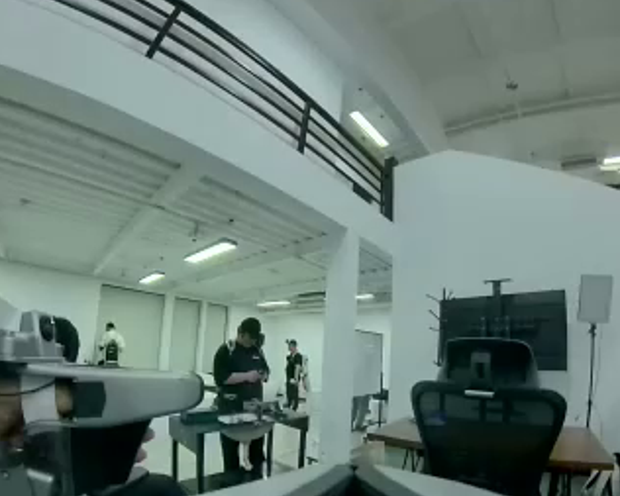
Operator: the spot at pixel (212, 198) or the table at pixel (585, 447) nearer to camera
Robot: The table at pixel (585, 447)
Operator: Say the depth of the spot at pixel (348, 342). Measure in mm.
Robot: 2674 millimeters
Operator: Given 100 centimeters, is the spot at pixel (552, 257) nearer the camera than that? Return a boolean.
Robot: False
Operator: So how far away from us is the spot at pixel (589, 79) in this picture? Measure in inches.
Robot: 156.0 inches
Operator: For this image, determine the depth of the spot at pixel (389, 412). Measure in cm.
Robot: 289.1 centimeters
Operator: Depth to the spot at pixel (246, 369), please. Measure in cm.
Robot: 242.0 centimeters
